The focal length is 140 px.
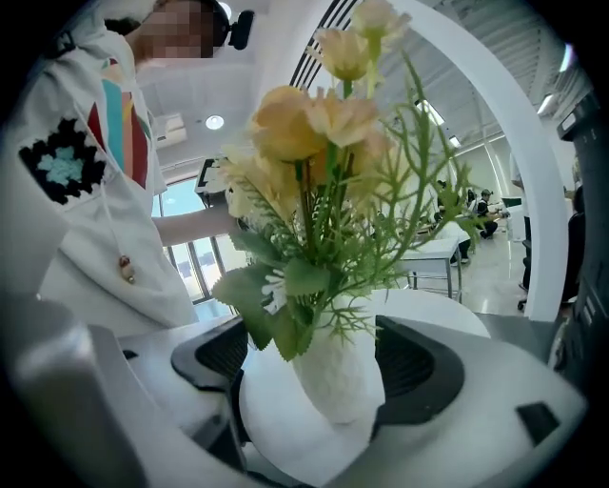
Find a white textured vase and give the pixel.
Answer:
(337, 366)

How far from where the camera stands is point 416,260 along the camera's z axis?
3.575 ft

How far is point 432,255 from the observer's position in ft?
3.103

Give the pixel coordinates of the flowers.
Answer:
(320, 124)
